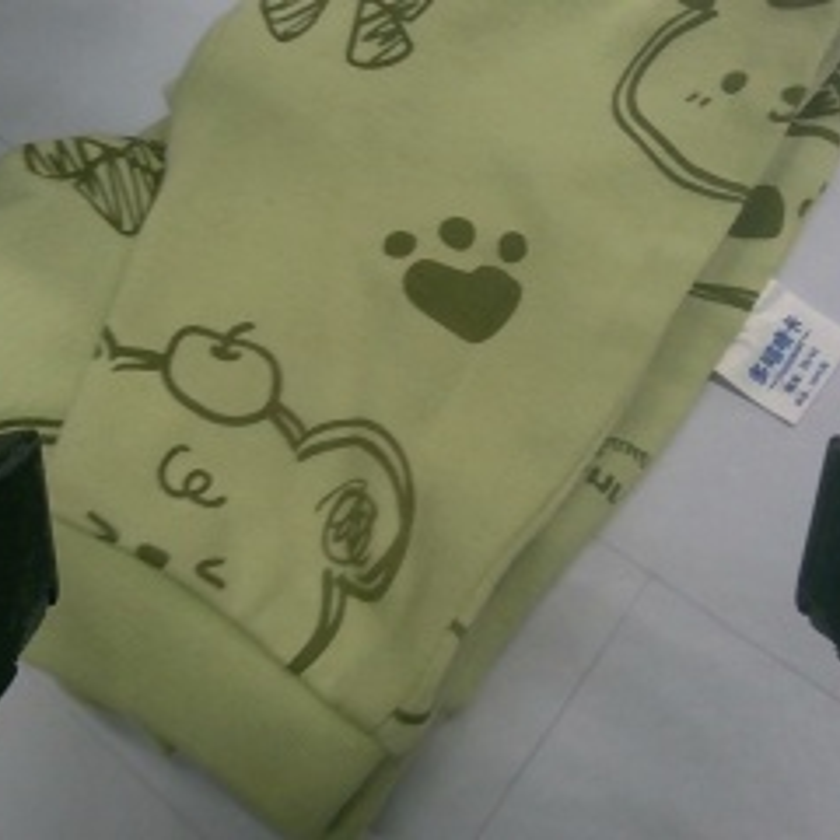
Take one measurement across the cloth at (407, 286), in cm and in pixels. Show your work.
Actual span ≈ 12.6 cm
Edges: (170, 101), (645, 471)
Span in pixels = √((645 - 170)² + (471 - 101)²) = 602 px
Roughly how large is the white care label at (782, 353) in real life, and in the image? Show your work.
Actual span ≈ 1.9 cm
Edges: (744, 330), (824, 380)
Span in pixels = √((824 - 744)² + (380 - 330)²) = 94 px
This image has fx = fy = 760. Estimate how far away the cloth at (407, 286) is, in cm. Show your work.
Depth = focal length · actual span / span in pixels = 760 · 12.6 / 602 = 15.9 cm
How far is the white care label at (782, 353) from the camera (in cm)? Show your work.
Depth = focal length · actual span / span in pixels = 760 · 1.9 / 94 = 15.4 cm
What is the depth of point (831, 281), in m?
0.165
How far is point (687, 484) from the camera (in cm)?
15.6
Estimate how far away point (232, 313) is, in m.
0.146
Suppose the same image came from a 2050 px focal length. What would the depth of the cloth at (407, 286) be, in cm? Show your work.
Depth = focal length · actual span / span in pixels = 2050 · 12.6 / 602 = 42.9 cm
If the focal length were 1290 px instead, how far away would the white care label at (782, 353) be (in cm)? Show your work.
Depth = focal length · actual span / span in pixels = 1290 · 1.9 / 94 = 26.1 cm
